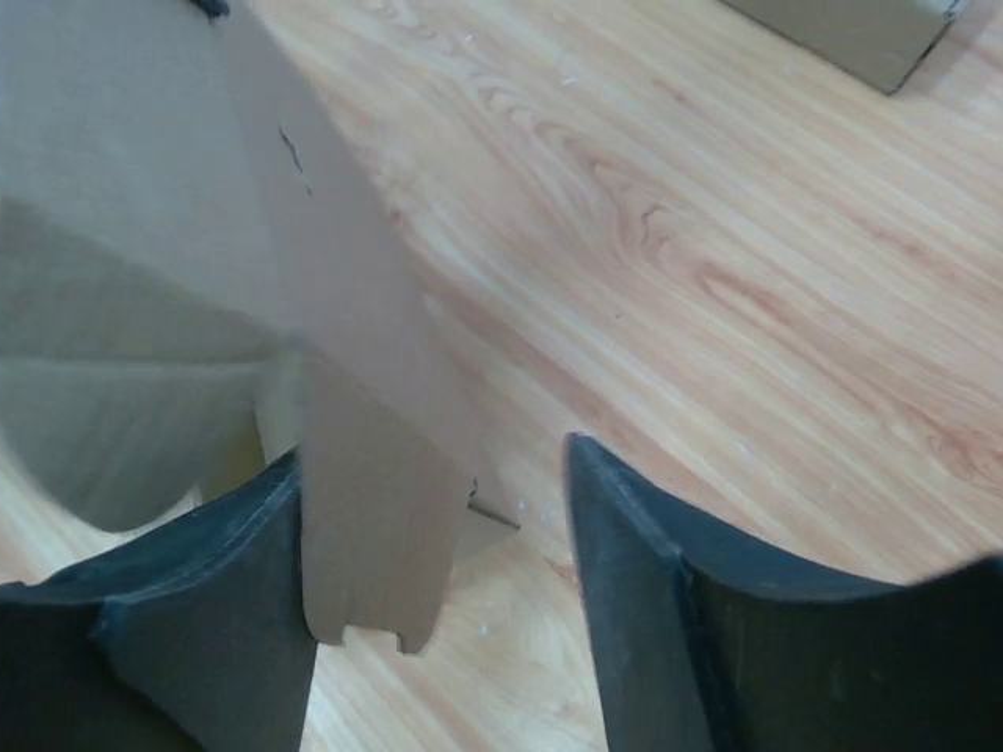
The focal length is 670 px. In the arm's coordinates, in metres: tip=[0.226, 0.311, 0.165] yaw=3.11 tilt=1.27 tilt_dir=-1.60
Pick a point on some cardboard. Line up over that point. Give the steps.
Cardboard: at (873, 35)
Going straight down, the gripper lands at: (448, 549)
Error right in the picture ≈ 0.227 m
Error up in the picture ≈ 0.262 m
Picture right, in the arm's axes = (cos(yaw), sin(yaw)) = (cos(3.11), sin(3.11)) = (-1.000, 0.032)
Picture up, in the arm's axes = (-sin(yaw), cos(yaw)) = (-0.032, -1.000)
Move = error right × picture right + error up × picture up = 0.227 × (-1.000, 0.032) + 0.262 × (-0.032, -1.000) = (-0.235, -0.255) m
Target = tip + move = (0.226, 0.311) + (-0.235, -0.255) = (-0.009, 0.056) m
Length of the move = √((-0.235)² + (-0.255)²) = 0.347 m
Lined up before the move (within 0.02 m)? 0.347 ≥ 0.02, so no
